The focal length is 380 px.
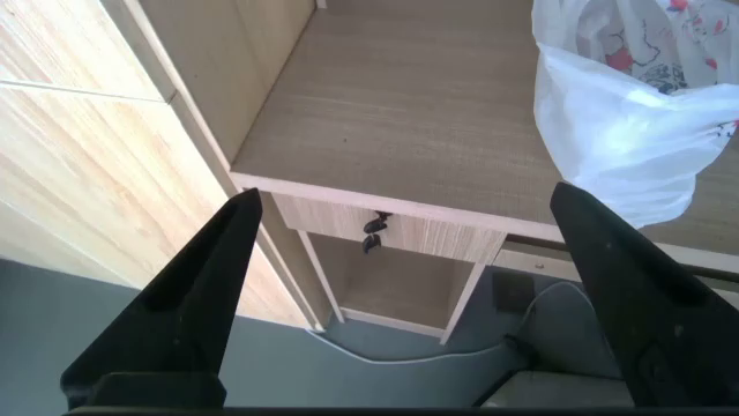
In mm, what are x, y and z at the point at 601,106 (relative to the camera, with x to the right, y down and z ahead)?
(167, -77, 267)

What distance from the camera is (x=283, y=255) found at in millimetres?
570

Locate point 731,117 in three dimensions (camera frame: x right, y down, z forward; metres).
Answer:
(0.228, -0.061, 0.234)

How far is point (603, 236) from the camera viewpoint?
9.8cm

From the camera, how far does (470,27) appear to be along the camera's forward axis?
19.78 inches

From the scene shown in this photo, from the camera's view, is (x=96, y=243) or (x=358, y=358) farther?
(x=358, y=358)

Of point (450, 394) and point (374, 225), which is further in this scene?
point (450, 394)

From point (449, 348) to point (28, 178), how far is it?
0.854 metres

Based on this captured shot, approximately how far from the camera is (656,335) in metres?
0.081

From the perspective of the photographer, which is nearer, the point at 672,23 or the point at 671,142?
the point at 671,142

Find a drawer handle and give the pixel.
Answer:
(372, 231)

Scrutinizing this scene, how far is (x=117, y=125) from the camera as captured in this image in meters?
0.339

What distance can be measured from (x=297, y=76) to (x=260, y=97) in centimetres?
5.1

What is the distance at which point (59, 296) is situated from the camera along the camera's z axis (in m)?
1.009

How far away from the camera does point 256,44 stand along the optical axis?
0.408m

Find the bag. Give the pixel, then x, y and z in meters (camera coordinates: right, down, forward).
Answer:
(647,104), at (0.188, -0.074, 0.250)

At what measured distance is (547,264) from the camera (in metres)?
0.444

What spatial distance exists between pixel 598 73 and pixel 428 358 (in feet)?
2.565

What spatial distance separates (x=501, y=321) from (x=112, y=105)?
90.7cm
